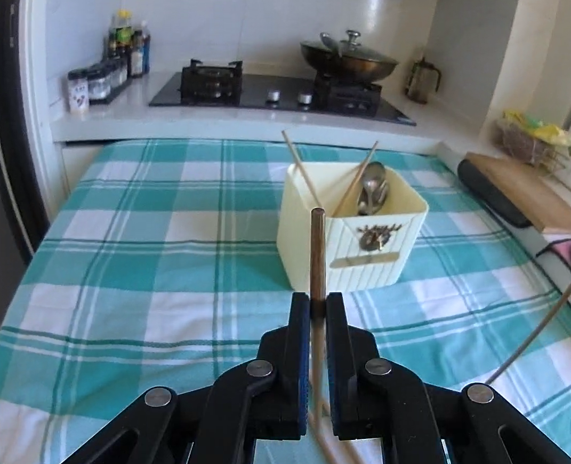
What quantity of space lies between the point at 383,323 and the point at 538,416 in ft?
0.815

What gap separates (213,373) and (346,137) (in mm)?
639

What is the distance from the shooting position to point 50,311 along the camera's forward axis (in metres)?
0.323

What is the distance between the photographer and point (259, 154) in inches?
27.67

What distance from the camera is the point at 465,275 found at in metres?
0.469

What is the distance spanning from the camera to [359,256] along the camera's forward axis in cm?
38.1

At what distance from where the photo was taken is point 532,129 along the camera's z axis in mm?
741

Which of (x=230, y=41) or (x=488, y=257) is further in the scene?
(x=230, y=41)

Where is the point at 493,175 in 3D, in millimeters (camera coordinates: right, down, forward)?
(465, -125, 627)

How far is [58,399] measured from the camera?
0.245 meters

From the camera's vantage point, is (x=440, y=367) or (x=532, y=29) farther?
(x=532, y=29)

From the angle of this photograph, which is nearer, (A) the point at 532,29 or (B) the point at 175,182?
(B) the point at 175,182

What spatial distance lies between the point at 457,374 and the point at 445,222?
342mm

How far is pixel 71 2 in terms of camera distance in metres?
0.562

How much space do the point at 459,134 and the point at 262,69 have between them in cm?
76.9

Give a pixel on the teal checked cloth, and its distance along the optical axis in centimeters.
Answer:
(129, 264), 41.0 centimeters

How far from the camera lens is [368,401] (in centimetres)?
7.2

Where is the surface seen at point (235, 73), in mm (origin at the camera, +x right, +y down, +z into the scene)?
(-161, -482, 920)
